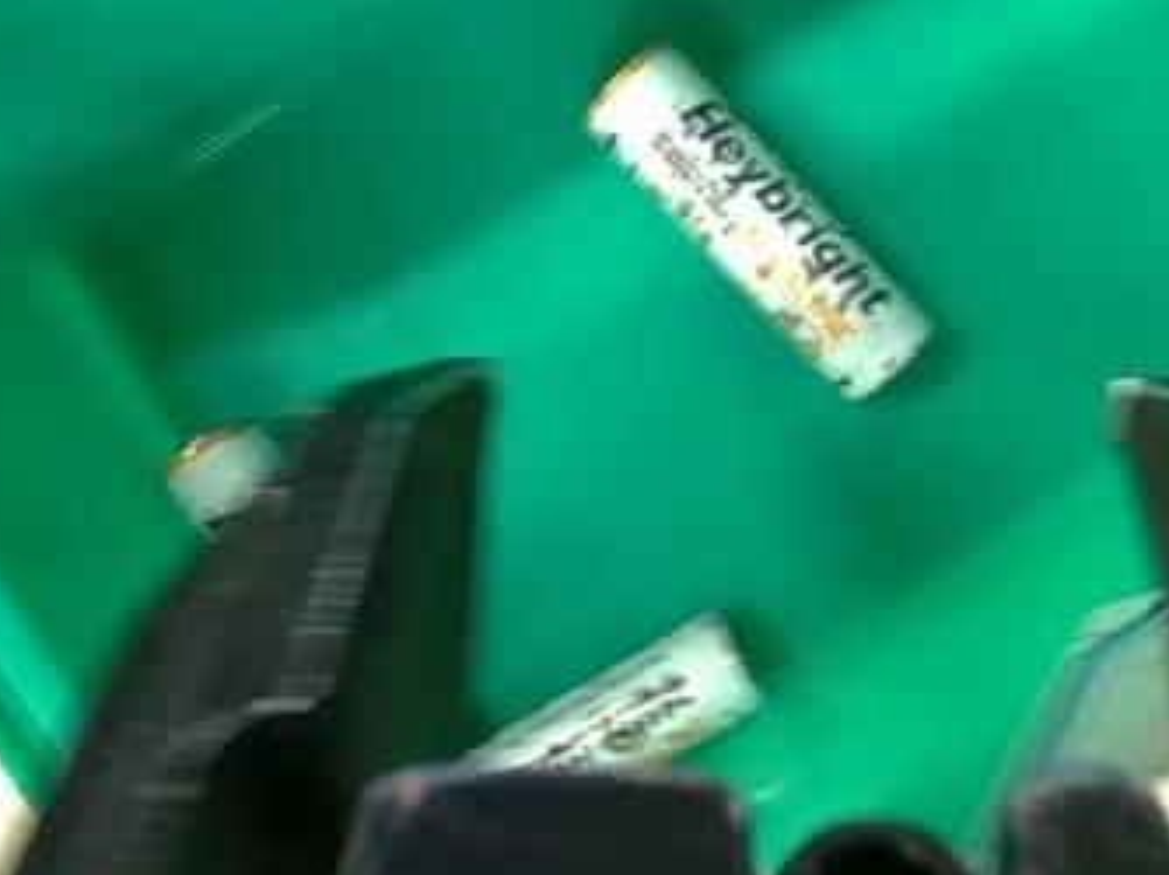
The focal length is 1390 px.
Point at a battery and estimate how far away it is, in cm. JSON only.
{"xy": [663, 120], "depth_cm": 17.2}
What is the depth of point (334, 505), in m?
0.075
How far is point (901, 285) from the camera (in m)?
0.185
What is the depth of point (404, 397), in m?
0.095
